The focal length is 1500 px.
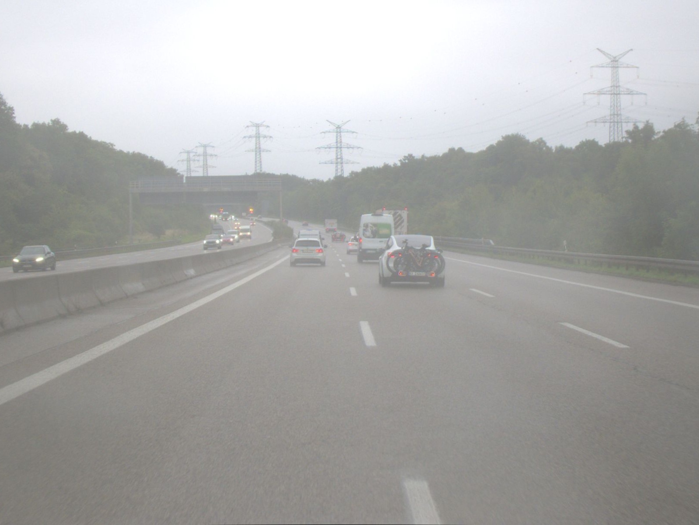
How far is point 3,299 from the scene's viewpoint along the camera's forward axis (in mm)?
22922

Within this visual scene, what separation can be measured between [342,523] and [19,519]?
5.72 ft

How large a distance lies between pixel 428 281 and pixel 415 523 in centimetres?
3488

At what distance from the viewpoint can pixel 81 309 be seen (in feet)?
94.2

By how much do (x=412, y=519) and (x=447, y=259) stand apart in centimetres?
3506

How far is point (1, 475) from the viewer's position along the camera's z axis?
9.65 meters

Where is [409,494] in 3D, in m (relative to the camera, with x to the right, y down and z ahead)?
(0.36, 1.39, 9.07)

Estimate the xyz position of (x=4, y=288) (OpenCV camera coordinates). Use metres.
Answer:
(-5.34, 0.40, 23.07)

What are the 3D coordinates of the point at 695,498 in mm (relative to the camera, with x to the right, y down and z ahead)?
(2042, 1379, 8871)

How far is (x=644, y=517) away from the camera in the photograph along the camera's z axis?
27.1 ft

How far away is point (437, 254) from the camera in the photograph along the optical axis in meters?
43.5

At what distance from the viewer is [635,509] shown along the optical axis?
28.2 feet

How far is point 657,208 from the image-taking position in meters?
75.5

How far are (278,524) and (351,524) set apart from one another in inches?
15.8

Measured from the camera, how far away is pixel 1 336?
2189 centimetres

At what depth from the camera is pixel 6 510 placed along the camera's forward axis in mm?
8442

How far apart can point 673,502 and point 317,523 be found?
2.20m

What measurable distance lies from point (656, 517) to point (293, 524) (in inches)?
78.9
